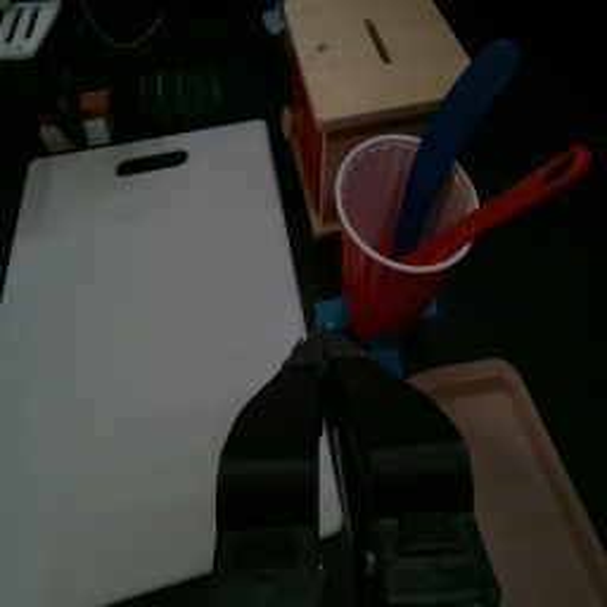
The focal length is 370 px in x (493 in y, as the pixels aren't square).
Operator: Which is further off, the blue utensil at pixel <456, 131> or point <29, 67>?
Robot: point <29, 67>
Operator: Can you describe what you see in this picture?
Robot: Your black gripper is over a dark surface with a white cutting board, a red cup holding a blue and a red utensil, a wooden box with a slot in its top, and part of a pinkish tray.
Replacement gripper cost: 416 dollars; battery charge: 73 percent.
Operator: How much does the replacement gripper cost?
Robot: 416 dollars
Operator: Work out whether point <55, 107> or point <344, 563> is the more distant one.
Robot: point <55, 107>
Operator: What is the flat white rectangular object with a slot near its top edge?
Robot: It looks like a white cutting board with a handle slot.
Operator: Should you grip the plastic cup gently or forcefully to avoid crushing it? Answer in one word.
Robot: Gently
